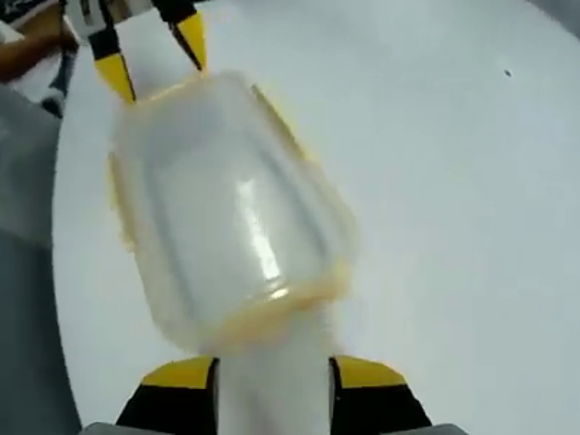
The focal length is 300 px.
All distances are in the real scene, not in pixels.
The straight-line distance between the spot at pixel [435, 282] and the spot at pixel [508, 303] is 69mm.
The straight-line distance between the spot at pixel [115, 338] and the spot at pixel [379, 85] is 342mm.
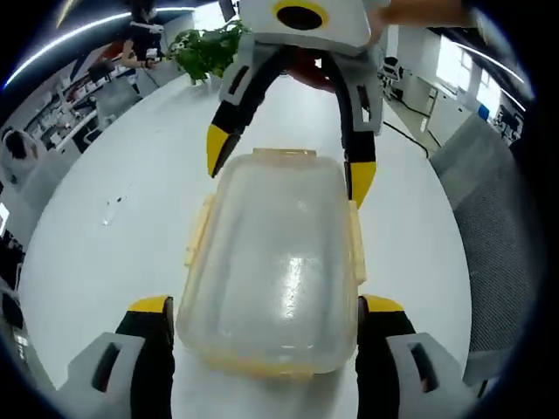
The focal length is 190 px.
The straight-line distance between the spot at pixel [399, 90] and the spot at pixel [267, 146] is 3936mm.
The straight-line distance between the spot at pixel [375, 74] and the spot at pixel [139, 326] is 223mm.
